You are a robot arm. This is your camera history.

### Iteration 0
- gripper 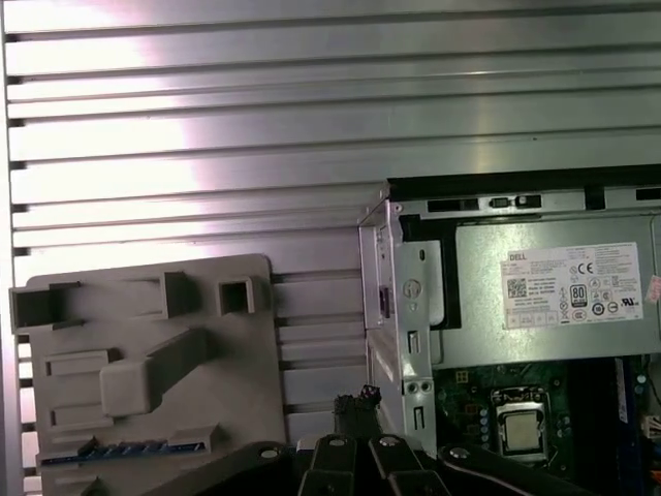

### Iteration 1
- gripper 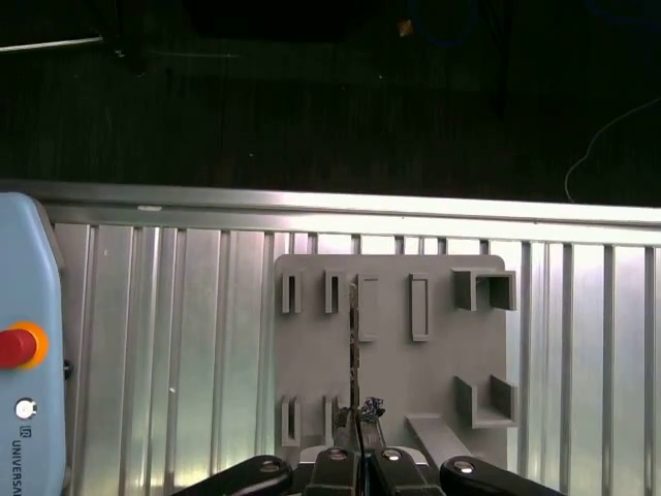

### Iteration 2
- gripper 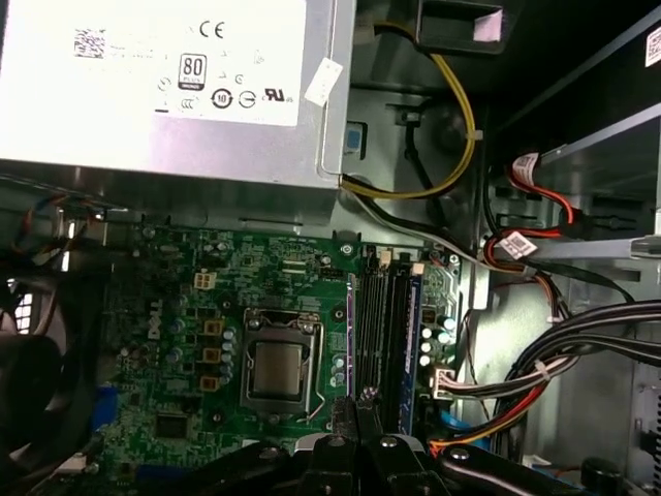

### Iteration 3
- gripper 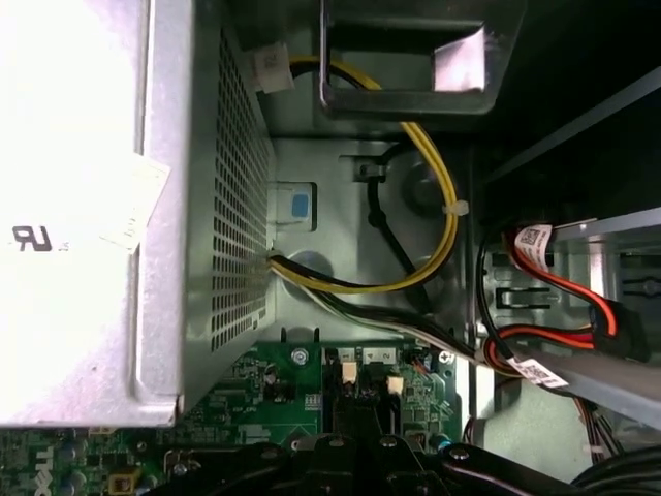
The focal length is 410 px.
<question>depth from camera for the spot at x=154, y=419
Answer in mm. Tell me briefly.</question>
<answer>63 mm.</answer>
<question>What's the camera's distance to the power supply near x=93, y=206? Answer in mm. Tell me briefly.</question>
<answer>64 mm or so.</answer>
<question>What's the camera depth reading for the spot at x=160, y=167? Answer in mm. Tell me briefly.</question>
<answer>Around 65 mm.</answer>
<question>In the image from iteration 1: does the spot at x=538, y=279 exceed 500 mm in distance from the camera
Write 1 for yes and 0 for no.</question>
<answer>0</answer>
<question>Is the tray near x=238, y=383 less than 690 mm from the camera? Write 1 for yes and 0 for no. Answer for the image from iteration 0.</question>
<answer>1</answer>
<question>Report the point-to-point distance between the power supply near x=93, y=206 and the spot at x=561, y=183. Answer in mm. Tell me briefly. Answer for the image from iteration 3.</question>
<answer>approx 150 mm</answer>
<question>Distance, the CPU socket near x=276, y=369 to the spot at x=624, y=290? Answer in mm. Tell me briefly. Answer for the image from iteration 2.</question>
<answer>I'd say 209 mm.</answer>
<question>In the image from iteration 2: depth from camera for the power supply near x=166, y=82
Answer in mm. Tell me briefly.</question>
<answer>132 mm or so.</answer>
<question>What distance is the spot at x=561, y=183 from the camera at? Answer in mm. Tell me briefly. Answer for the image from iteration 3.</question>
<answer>Its depth is about 149 mm.</answer>
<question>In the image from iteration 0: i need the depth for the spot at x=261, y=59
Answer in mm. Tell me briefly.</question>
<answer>About 378 mm from the camera.</answer>
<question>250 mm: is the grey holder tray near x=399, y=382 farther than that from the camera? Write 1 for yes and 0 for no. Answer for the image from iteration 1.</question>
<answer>1</answer>
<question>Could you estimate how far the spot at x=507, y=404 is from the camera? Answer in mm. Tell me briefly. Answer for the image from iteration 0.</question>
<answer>Maybe 356 mm.</answer>
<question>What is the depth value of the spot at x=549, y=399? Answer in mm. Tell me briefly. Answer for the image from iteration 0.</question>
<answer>The camera is 360 mm from the spot at x=549, y=399.</answer>
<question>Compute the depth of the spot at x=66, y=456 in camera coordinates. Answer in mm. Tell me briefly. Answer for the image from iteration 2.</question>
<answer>The depth is 197 mm.</answer>
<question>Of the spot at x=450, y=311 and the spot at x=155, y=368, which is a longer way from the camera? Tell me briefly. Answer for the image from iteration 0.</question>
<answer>The spot at x=155, y=368 is more distant.</answer>
